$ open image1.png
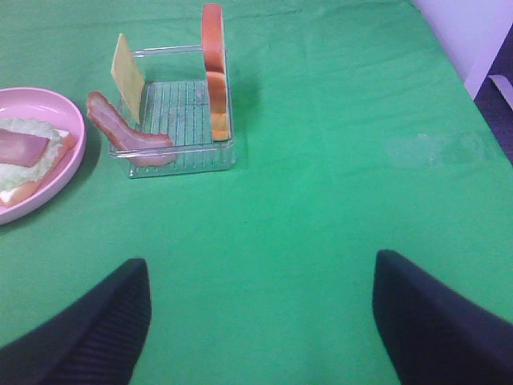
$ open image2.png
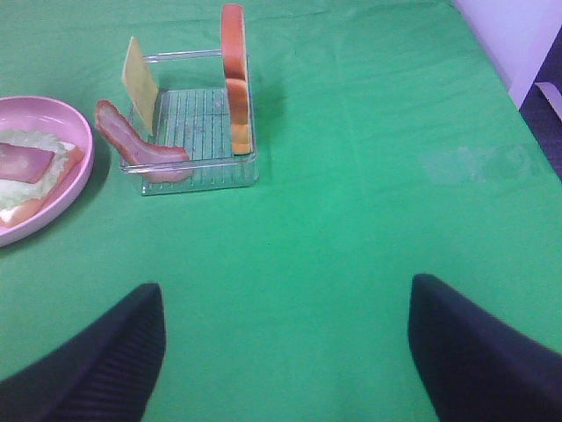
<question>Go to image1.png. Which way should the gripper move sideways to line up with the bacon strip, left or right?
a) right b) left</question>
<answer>b)</answer>
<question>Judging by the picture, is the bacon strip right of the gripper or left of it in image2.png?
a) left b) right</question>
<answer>a)</answer>
